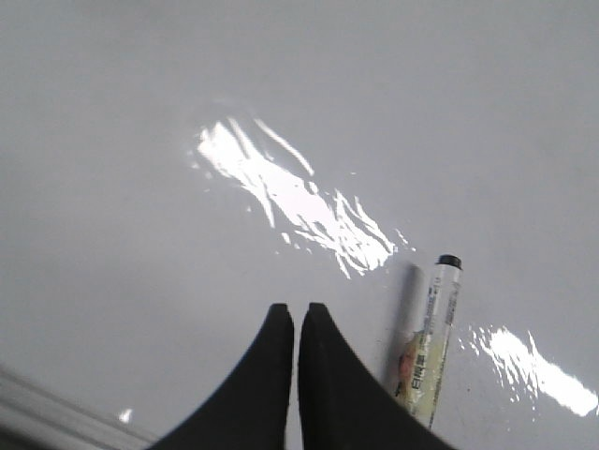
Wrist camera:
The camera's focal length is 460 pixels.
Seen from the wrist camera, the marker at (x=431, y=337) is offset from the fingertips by 8 cm to the right.
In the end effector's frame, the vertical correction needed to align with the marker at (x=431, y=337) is 9 cm down.
